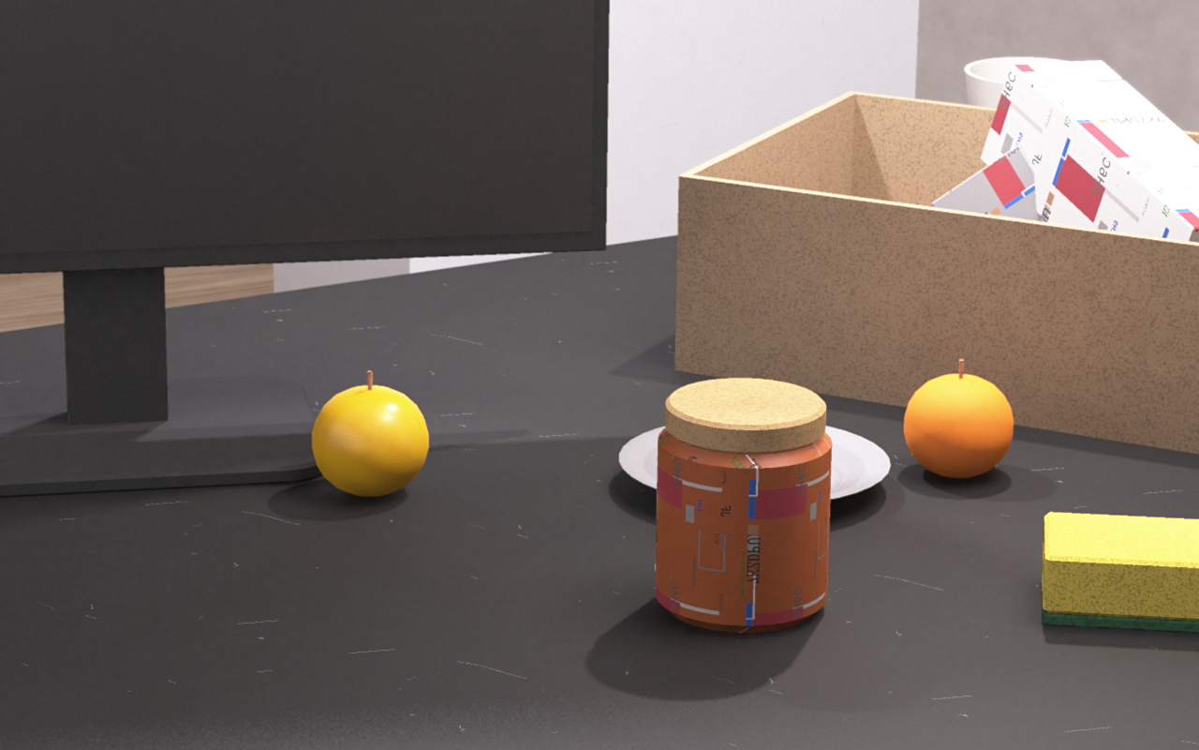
Jaw opening for the jar seen at 743,505?
I'd estimate 8 cm.
distance camera the jar seen at 743,505
About 168 cm.
The length of the jar seen at 743,505 is what?
13 cm end to end.
